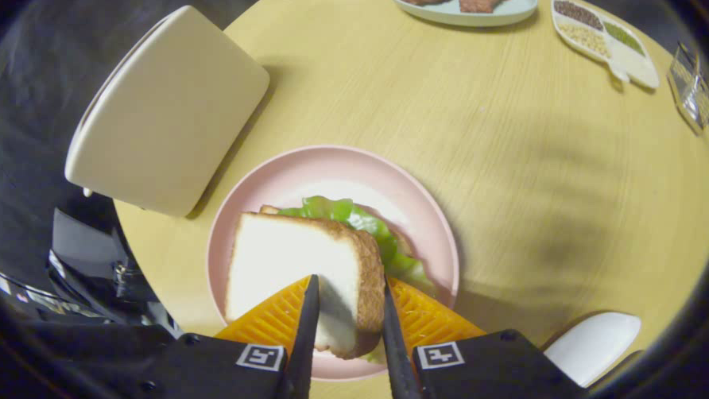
Question: Which is at less depth: the surface at (477, 81) or the surface at (483, 226)?
Answer: The surface at (483, 226)

Question: Depth-wise, how much farther is the surface at (201, 249) than the surface at (174, 134)? No need to be exact.
Answer: 54 mm

Question: I want to know how far the surface at (540, 21) is from the camera. No need to be exact.
Answer: 189 mm

Question: I'm wondering how far the surface at (201, 249) is from the surface at (540, 21). No need to be exact.
Answer: 531 mm

Question: How far is the surface at (373, 102) from me, looking through this camera? No need to be exact.
Answer: 231 mm

Question: Let me check the distance from the surface at (483, 226) to the surface at (174, 134). No need to be exact.
Answer: 285 mm

Question: If I'm looking through this camera, how far away is the surface at (306, 133)? No need to be exact.
Answer: 247 mm

